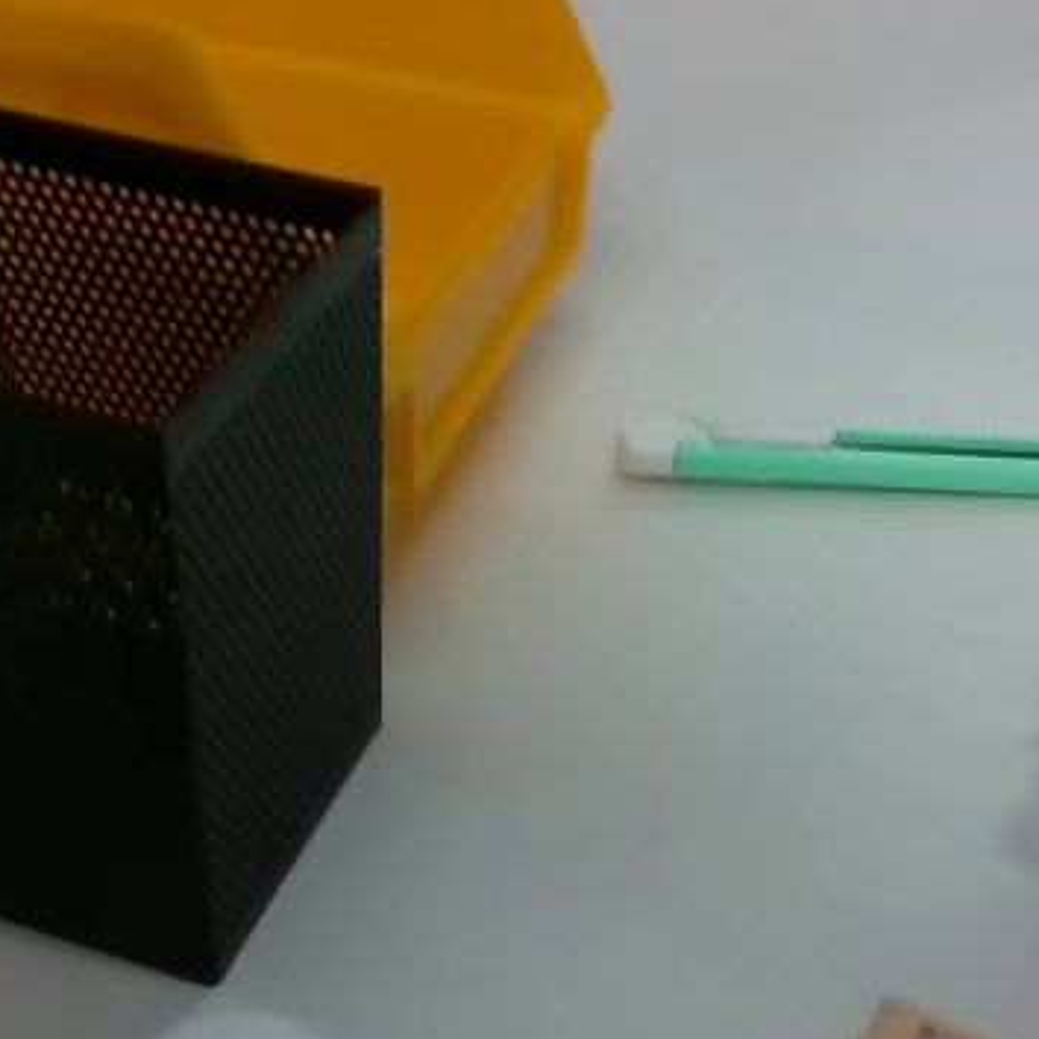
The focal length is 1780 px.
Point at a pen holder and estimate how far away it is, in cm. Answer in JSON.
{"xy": [60, 526], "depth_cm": 23.5}
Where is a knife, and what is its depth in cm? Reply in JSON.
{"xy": [908, 462], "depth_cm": 39.7}
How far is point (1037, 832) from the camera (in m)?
0.324
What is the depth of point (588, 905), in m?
0.307
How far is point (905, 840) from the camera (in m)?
0.321
